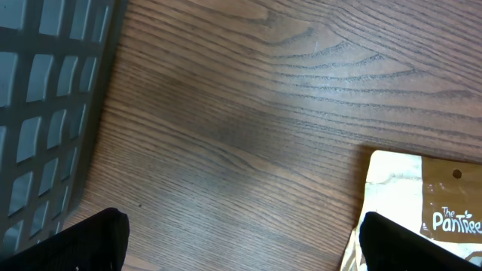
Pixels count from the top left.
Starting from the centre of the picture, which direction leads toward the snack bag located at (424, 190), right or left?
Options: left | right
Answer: right
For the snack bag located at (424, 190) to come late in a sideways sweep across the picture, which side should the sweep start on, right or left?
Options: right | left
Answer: left
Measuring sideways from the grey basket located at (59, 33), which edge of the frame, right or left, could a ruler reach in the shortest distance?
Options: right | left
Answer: left
